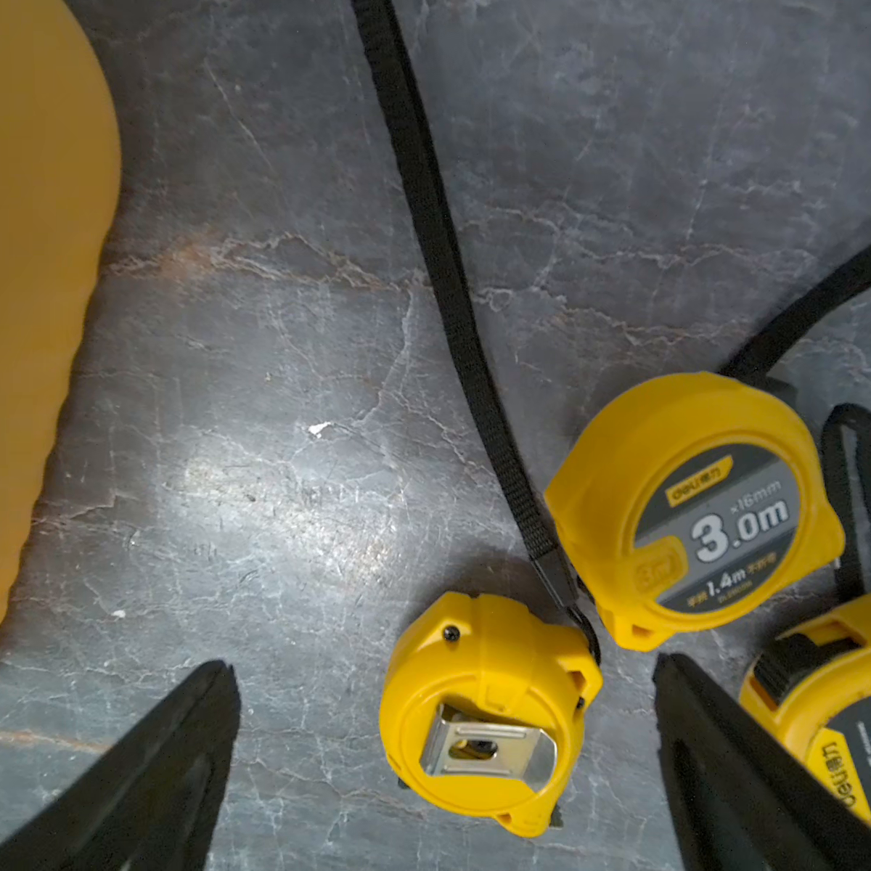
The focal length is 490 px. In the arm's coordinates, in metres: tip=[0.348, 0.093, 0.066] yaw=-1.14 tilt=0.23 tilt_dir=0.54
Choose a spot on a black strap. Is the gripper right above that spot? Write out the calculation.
Black strap: at (390, 64)
Spot straight below the gripper: (448, 549)
Offset right in the picture ≈ -0.015 m
Offset up in the picture ≈ 0.121 m
Picture right, in the arm's axes = (cos(yaw), sin(yaw)) = (cos(-1.14), sin(-1.14)) = (0.418, -0.909)
Picture up, in the arm's axes = (-sin(yaw), cos(yaw)) = (0.909, 0.418)
Move = offset right · picture right + offset up · picture up = -0.015 · (0.418, -0.909) + 0.121 · (0.909, 0.418) = (0.104, 0.064) m
Target = tip + move = (0.348, 0.093) + (0.104, 0.064) = (0.452, 0.157) m
Length of the move = √(0.104² + 0.064²) = 0.122 m
Lined up (within 0.02 m)? 0.122 ≥ 0.02, so no
